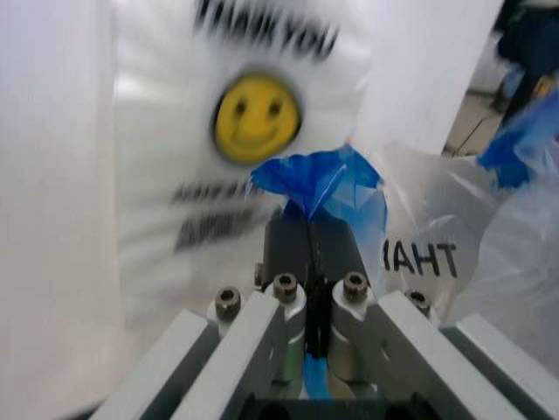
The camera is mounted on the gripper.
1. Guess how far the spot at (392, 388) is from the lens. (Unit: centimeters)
Approx. 7.6 centimeters
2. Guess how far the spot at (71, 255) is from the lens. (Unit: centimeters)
Approx. 34.5 centimeters
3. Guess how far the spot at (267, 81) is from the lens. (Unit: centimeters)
Approx. 36.6 centimeters
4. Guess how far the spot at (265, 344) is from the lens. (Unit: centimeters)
Approx. 7.3 centimeters
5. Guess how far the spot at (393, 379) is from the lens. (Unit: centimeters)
Approx. 7.5 centimeters
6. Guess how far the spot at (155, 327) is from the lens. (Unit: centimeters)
Approx. 46.1 centimeters
